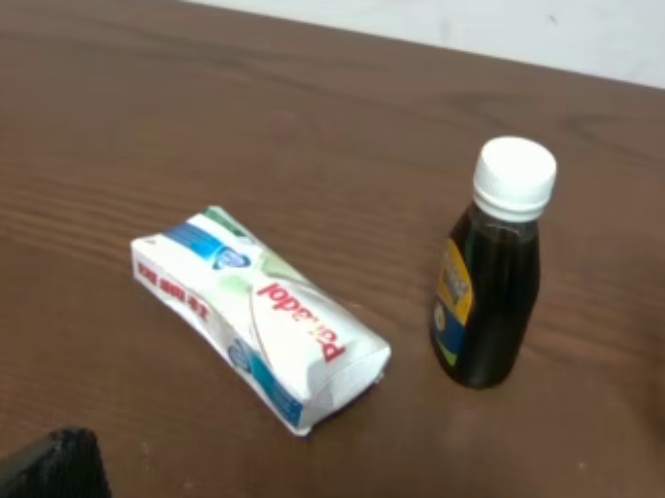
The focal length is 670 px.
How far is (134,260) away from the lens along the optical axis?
0.320 metres

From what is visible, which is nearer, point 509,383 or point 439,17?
point 509,383

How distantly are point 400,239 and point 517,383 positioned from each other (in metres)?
0.111

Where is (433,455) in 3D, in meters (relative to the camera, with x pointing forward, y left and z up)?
(0.274, -0.042, -0.084)

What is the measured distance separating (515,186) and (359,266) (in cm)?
13.6

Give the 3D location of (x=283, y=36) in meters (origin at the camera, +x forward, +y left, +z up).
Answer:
(0.584, 0.042, 0.186)

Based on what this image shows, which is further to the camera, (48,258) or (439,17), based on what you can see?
(439,17)

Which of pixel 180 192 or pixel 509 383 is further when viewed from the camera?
pixel 180 192

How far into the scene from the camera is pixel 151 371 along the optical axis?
11.90 inches

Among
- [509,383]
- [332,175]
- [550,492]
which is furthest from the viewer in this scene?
[332,175]

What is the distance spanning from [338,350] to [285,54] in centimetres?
34.8

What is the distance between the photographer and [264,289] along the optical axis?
0.965ft

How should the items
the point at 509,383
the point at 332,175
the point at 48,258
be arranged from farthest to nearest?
1. the point at 332,175
2. the point at 48,258
3. the point at 509,383

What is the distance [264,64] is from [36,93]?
0.543ft

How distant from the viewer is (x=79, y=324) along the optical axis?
12.68 inches

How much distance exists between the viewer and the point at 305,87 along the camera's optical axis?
1.680 ft

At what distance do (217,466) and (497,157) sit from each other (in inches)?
6.30

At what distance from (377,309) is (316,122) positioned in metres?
0.184

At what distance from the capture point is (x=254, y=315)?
0.284 meters

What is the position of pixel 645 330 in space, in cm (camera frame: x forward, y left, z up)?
(33.1, -16.1, -4.2)

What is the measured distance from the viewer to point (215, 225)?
1.075 ft

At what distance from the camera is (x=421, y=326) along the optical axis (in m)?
0.328

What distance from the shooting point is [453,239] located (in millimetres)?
272
